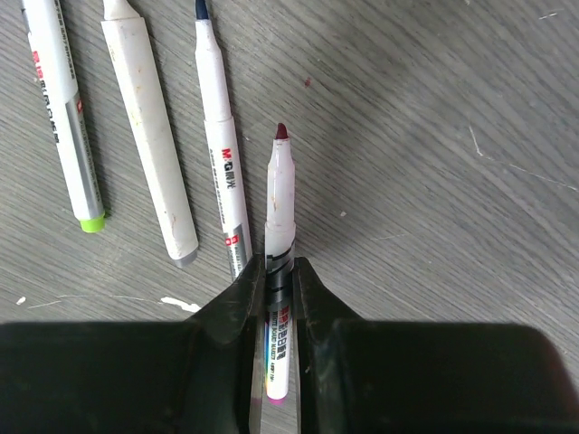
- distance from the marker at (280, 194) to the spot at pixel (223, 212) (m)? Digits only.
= 0.036
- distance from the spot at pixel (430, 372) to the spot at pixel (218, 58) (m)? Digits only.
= 0.106
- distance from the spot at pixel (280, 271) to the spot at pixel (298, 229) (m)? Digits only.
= 0.030
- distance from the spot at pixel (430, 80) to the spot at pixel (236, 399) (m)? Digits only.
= 0.107
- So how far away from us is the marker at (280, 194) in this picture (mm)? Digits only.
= 109
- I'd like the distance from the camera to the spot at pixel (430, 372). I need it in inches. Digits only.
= 1.2
